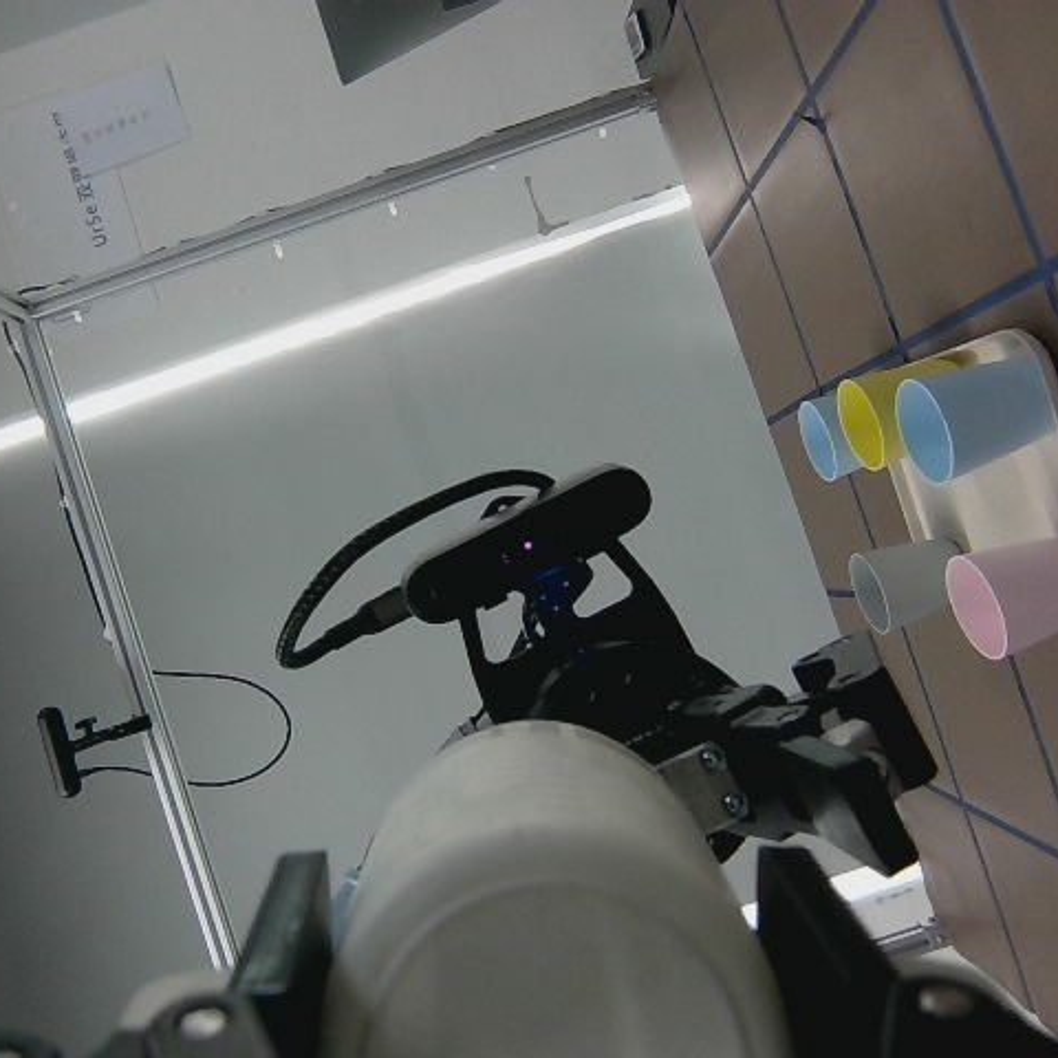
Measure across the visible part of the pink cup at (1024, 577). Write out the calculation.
Actual span ≈ 6.6 cm
Opposite edges: (1015, 545), (1043, 638)
Span in the image = √((1043 - 1015)² + (638 - 545)²) = 97 px
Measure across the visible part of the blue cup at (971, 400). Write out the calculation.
Actual span ≈ 6.6 cm
Opposite edges: (963, 366), (986, 460)
Span in the image = √((986 - 963)² + (460 - 366)²) = 97 px
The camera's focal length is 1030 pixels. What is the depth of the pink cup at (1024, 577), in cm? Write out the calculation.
Depth = focal length × actual span / span in the image = 1030 × 6.6 / 97 = 70.1 cm
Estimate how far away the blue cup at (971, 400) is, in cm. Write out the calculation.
Depth = focal length × actual span / span in the image = 1030 × 6.6 / 97 = 70.1 cm
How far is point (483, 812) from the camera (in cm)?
13.1
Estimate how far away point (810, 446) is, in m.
0.976
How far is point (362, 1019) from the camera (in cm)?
12.2
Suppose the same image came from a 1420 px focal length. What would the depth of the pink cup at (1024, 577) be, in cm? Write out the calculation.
Depth = focal length × actual span / span in the image = 1420 × 6.6 / 97 = 96.6 cm
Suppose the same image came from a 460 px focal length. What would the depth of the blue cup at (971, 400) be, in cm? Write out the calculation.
Depth = focal length × actual span / span in the image = 460 × 6.6 / 97 = 31.3 cm
